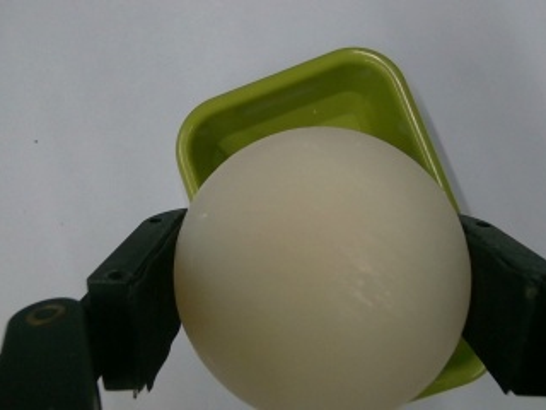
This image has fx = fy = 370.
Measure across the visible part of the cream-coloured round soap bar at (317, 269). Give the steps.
Physical size ≈ 6.3 cm
Endpoints: (176, 269), (468, 269)
Size in the image = 468 − 176 = 292 px
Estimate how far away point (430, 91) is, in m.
0.168
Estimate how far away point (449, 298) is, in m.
0.076
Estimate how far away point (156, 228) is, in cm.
8.6
